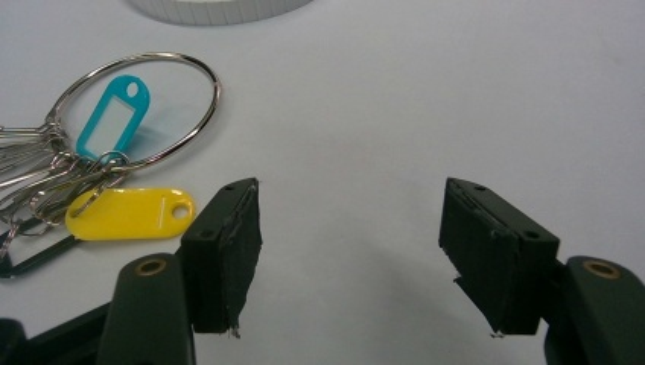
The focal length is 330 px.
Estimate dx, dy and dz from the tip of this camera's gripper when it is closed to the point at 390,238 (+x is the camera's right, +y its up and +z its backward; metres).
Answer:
(0.019, -0.016, -0.022)

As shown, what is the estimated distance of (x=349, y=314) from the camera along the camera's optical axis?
119 millimetres

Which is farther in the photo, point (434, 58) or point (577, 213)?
point (434, 58)

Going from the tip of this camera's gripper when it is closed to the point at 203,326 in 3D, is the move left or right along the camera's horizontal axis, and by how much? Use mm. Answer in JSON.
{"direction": "left", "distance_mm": 34}

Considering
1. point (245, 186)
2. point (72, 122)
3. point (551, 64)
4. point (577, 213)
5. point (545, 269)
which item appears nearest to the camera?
point (545, 269)

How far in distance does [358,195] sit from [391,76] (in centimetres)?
8.1

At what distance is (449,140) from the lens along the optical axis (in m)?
0.162

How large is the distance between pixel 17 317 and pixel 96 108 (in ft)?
0.295

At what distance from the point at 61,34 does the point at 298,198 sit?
0.665 ft

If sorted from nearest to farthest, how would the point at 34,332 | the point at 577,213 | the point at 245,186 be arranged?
the point at 245,186 → the point at 34,332 → the point at 577,213

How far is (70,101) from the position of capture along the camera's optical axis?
0.587ft

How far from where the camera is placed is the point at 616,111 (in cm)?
17.1

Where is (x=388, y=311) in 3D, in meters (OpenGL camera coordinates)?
(0.024, -0.047, -0.119)

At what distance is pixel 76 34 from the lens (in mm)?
214

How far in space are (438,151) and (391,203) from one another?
0.038 m

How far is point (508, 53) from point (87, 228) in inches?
9.29

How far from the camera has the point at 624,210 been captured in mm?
140

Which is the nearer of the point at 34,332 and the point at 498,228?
the point at 498,228

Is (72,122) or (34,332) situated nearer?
(34,332)

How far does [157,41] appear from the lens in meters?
0.209

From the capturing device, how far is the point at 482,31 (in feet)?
0.689

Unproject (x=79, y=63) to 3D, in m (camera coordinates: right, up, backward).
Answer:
(-0.146, 0.072, -0.198)

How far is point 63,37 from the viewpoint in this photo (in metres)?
0.213

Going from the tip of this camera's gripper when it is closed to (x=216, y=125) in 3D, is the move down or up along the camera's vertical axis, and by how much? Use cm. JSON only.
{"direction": "up", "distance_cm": 3.6}

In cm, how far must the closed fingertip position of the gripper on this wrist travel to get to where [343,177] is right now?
3.9

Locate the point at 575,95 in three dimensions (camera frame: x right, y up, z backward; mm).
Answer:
(138, 47, -178)

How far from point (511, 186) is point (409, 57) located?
0.097 m
